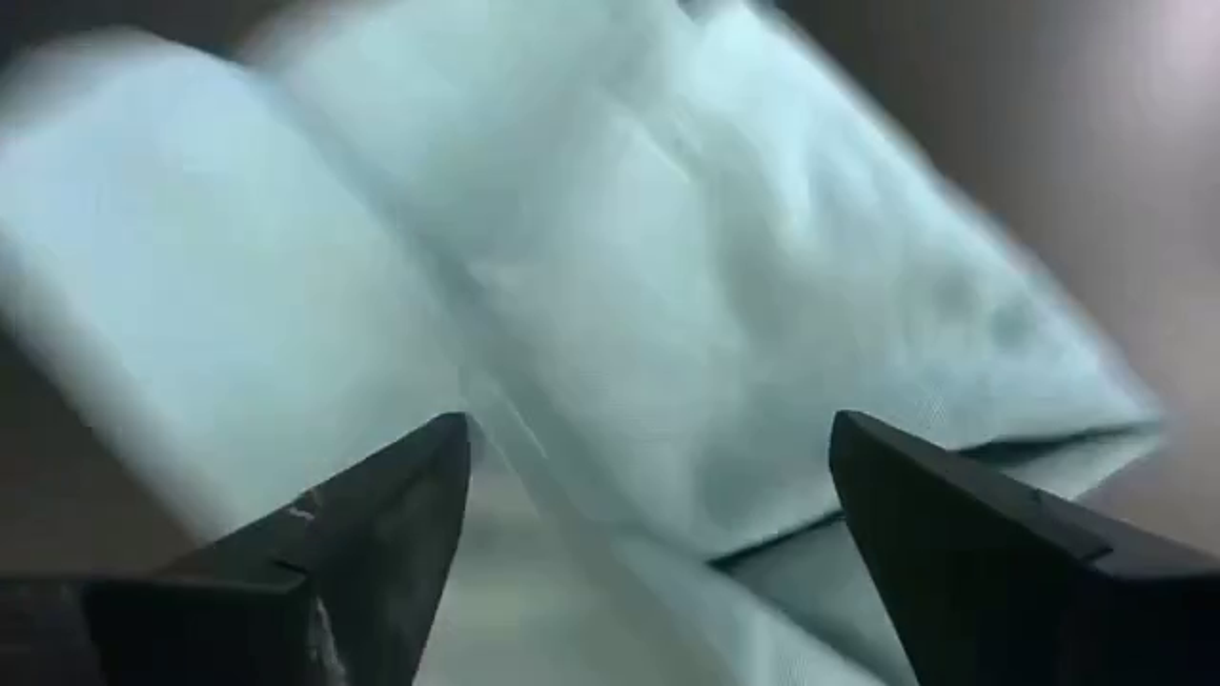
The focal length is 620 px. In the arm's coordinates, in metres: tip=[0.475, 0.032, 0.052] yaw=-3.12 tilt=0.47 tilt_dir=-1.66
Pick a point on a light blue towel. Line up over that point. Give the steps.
Light blue towel: at (630, 286)
Spot straight below the gripper: (645, 439)
Gap right in the picture ~ -0.003 m
Gap up in the picture ~ 0.036 m
Picture right, in the arm's axes = (cos(yaw), sin(yaw)) = (cos(-3.12), sin(-3.12)) = (-1.000, -0.022)
Picture up, in the arm's axes = (-sin(yaw), cos(yaw)) = (0.022, -1.000)
Move = gap right * picture right + gap up * picture up = -0.003 * (-1.000, -0.022) + 0.036 * (0.022, -1.000) = (0.004, -0.036) m
Goal = tip + move = (0.475, 0.032) + (0.004, -0.036) = (0.479, -0.004) m
Length of the move = sqrt(0.004**2 + (-0.036)**2) = 0.036 m
Lined up to begin with (within 0.02 m)? 0.036 >= 0.02, so no
